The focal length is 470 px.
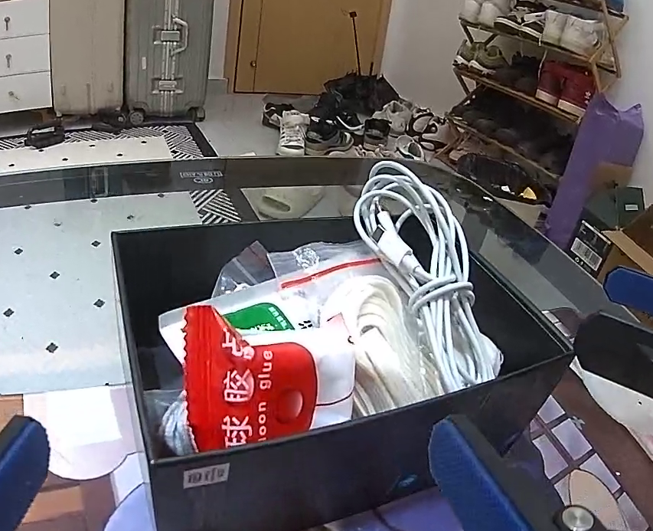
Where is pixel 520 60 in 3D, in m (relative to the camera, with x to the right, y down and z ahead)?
(0.779, -0.784, 1.595)

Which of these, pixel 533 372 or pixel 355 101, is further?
pixel 355 101

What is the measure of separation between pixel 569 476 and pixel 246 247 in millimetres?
210

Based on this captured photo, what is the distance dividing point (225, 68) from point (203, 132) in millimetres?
704

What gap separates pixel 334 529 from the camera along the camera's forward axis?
0.169 meters

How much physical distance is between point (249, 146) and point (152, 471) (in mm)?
1676

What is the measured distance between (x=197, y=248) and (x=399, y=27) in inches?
101.59

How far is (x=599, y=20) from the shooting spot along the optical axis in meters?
1.223

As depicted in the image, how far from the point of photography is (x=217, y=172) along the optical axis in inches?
17.67

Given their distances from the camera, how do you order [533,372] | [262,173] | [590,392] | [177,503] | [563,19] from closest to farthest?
[177,503], [533,372], [590,392], [262,173], [563,19]

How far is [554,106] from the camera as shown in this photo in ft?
4.634

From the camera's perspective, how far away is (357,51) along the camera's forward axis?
2.454 m

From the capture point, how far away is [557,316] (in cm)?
34.0

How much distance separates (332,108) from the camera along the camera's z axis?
200.9cm

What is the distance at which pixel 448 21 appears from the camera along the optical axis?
206.1 centimetres

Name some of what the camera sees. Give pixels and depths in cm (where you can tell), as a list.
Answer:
- black open box (282, 476): 13.0 cm
- shoe rack (535, 44): 139.6 cm
- clear zip bag (290, 273)
- white cable coil (420, 250)

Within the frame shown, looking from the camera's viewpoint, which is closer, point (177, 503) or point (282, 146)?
point (177, 503)

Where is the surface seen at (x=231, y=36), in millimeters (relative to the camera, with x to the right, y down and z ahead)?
(-439, -1167, 2152)
